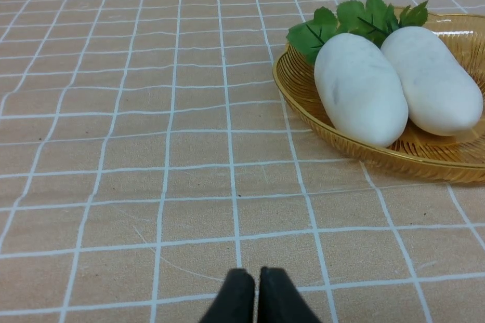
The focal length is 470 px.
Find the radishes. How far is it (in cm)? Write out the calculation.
Position in the image: (360, 89)
Edge pixels: (324, 106), (397, 75)
Apparent size = √((397 - 324)² + (106 - 75)²) = 79 px
Physical size ≈ 5.5 cm
Depth = focal length · physical size / apparent size = 470 · 5.5 / 79 = 32.7 cm
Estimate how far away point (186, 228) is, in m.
0.291
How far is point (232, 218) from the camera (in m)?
0.297
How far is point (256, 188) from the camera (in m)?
0.318
